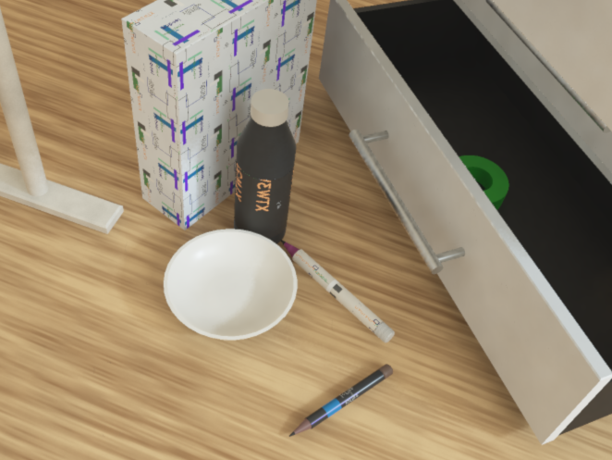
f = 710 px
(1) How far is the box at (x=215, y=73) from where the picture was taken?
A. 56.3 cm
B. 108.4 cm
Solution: A. 56.3 cm
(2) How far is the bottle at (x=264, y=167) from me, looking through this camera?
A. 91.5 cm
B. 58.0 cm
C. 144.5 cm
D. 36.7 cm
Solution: B. 58.0 cm
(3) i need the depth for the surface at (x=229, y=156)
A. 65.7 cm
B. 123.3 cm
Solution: A. 65.7 cm
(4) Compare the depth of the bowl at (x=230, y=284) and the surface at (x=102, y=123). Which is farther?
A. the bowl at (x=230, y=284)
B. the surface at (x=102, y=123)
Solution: B. the surface at (x=102, y=123)
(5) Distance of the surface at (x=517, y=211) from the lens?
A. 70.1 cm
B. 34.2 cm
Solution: A. 70.1 cm
